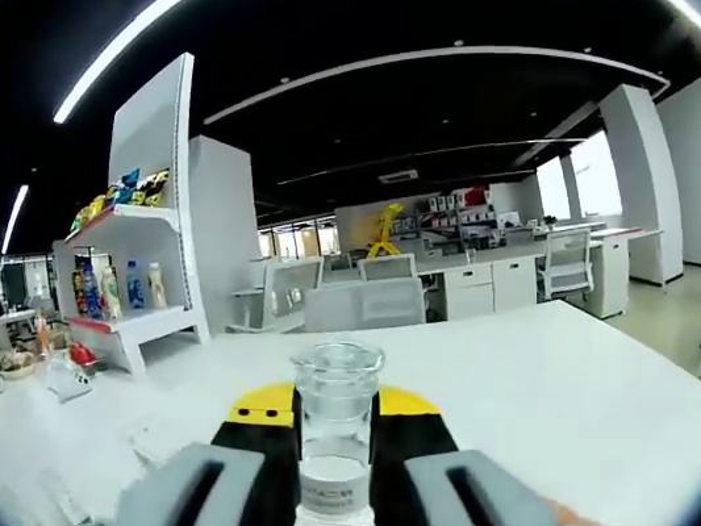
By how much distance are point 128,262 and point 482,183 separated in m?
5.623

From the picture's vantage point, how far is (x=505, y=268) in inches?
78.28

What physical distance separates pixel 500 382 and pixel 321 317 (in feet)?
2.367

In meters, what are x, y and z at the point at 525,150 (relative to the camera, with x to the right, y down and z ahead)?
(3.562, -2.210, 4.457)

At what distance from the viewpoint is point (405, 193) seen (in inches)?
207.52

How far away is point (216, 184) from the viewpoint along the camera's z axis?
2.850m

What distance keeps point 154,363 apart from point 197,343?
0.238 metres

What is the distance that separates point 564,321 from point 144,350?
4.829 ft

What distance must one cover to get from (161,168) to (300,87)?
223.9 centimetres

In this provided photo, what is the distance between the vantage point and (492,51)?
1.812 metres

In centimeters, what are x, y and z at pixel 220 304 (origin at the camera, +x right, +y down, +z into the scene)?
(-136.1, 44.7, 267.2)

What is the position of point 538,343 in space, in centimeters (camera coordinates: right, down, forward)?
(46.4, 20.3, 54.9)

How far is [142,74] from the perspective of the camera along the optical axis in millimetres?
1561

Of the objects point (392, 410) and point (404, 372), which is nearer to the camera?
point (392, 410)

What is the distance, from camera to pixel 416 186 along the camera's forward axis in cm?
517.1

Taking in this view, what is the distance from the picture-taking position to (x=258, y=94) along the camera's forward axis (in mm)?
2413

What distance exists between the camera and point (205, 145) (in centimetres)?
268.6

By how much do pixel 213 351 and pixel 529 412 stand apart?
927 millimetres

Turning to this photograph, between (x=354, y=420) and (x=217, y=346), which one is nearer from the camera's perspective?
(x=354, y=420)

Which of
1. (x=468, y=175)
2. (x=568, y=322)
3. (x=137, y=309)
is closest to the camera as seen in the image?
(x=568, y=322)

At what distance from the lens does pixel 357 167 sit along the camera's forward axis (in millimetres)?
4883

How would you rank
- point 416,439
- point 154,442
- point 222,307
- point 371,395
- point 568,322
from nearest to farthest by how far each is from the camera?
point 416,439 → point 371,395 → point 154,442 → point 568,322 → point 222,307
